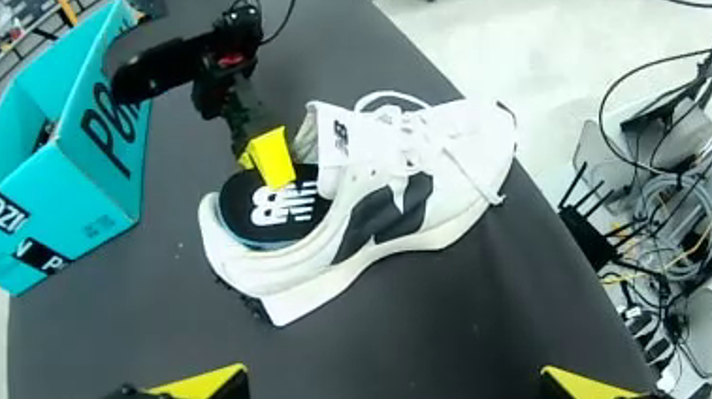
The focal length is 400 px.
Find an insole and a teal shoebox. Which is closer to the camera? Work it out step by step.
Insole: at (268, 217), depth ≈ 26.9 cm
Teal shoebox: at (53, 183), depth ≈ 30.2 cm
Depths: 26.9 < 30.2
Answer: insole
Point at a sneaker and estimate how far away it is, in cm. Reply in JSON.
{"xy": [413, 170], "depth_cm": 29.9}
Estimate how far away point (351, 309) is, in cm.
32.6
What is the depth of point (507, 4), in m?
1.851
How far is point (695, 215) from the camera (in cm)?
80.8
